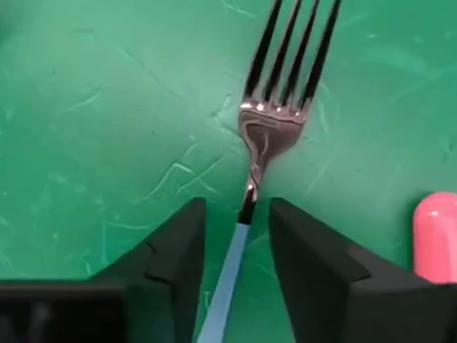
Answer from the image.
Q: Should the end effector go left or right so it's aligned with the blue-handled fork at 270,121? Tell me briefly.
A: right
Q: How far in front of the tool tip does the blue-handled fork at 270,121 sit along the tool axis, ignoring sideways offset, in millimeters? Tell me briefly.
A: Something like 14mm.
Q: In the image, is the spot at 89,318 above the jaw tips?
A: No.
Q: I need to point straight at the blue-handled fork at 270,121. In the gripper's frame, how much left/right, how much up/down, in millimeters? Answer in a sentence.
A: It's 10mm to the right and 26mm up.
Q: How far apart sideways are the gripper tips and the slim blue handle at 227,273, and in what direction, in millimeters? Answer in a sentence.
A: It comes to 4mm to the left.
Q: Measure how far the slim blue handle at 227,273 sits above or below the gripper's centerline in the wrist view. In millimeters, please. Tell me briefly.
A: About 20mm down.
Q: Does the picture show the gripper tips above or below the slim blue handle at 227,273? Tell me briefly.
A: The gripper tips appear above the slim blue handle at 227,273 in the picture.
